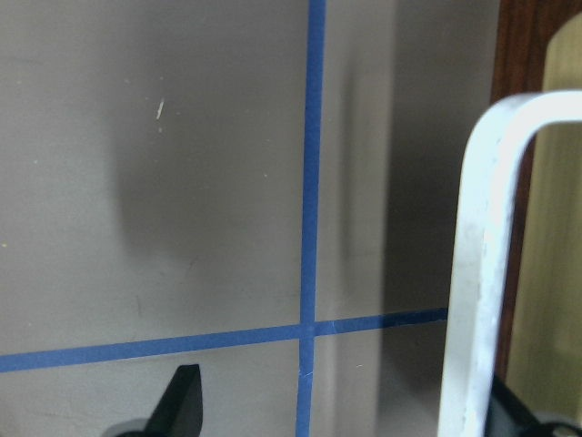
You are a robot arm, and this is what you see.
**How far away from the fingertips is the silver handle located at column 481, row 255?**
roughly 7.1 cm

